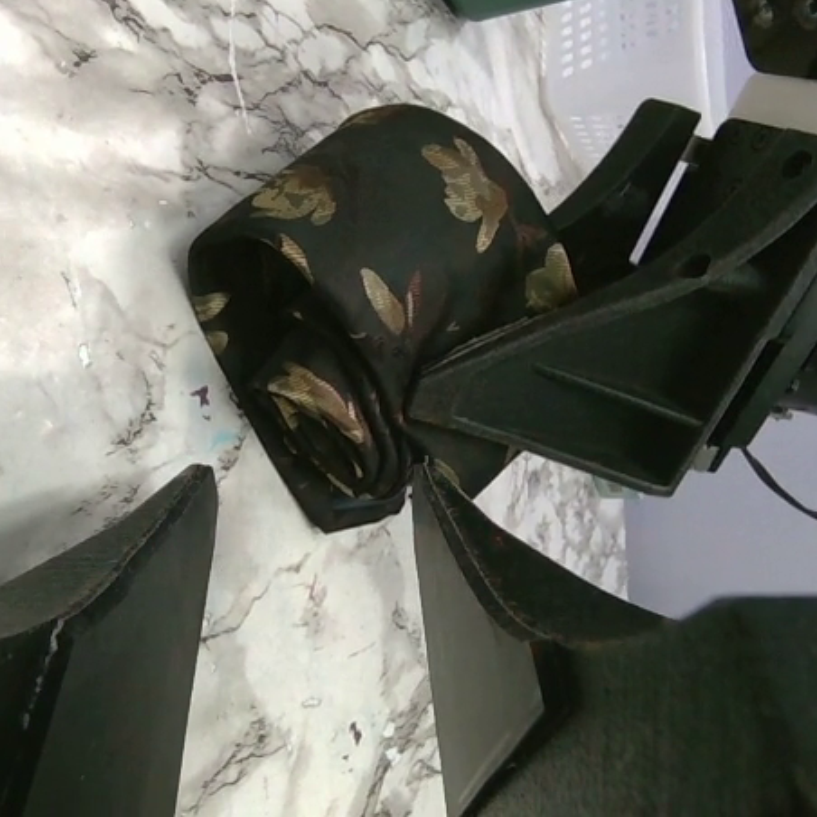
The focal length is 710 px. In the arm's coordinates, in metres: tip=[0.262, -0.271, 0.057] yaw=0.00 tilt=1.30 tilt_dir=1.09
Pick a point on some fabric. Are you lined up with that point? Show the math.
Fabric: pixel (398, 243)
Going straight down, the gripper lands at: (155, 483)
Error right in the image ≈ 0.019 m
Error up in the image ≈ 0.056 m
Image right, in the arm's axes = (cos(yaw), sin(yaw)) = (cos(0.00), sin(0.00)) = (1.000, 0.000)
Image up, in the arm's axes = (-sin(yaw), cos(yaw)) = (0.000, 1.000)
Move = error right × image right + error up × image up = 0.019 × (1.000, 0.000) + 0.056 × (0.000, 1.000) = (0.019, 0.056) m
Target = tip + move = (0.262, -0.271) + (0.019, 0.056) = (0.281, -0.215) m
Distance to move = √(0.019² + 0.056²) = 0.059 m
Lined up (within 0.02 m)? 0.059 ≥ 0.02, so no
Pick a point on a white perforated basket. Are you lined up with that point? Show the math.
White perforated basket: pixel (622, 47)
Going straight down, the gripper lands at: (155, 483)
Error right in the image ≈ 0.318 m
Error up in the image ≈ 0.281 m
Image right, in the arm's axes = (cos(yaw), sin(yaw)) = (cos(0.00), sin(0.00)) = (1.000, 0.000)
Image up, in the arm's axes = (-sin(yaw), cos(yaw)) = (0.000, 1.000)
Move = error right × image right + error up × image up = 0.318 × (1.000, 0.000) + 0.281 × (0.000, 1.000) = (0.318, 0.281) m
Target = tip + move = (0.262, -0.271) + (0.318, 0.281) = (0.580, 0.010) m
Distance to move = √(0.318² + 0.281²) = 0.424 m
Lined up (within 0.02 m)? 0.424 ≥ 0.02, so no
